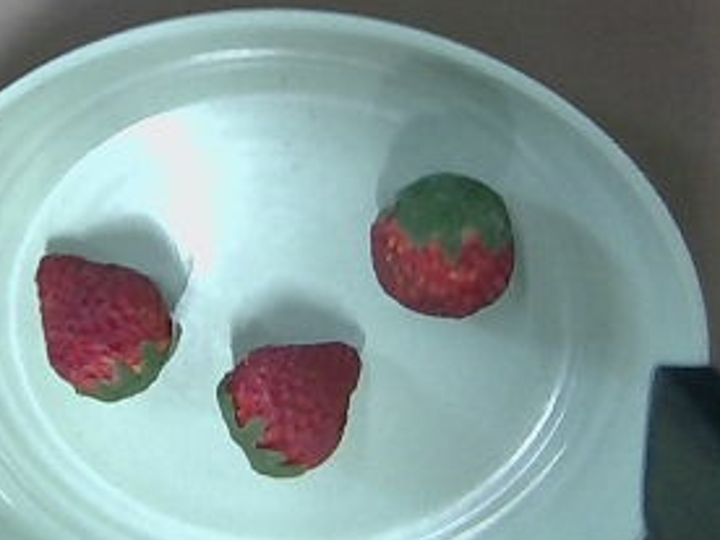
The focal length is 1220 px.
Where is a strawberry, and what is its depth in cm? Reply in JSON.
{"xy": [444, 251], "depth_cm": 26.0}
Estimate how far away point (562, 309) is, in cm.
29.0
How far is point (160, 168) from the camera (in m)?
0.286
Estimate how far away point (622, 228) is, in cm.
27.1
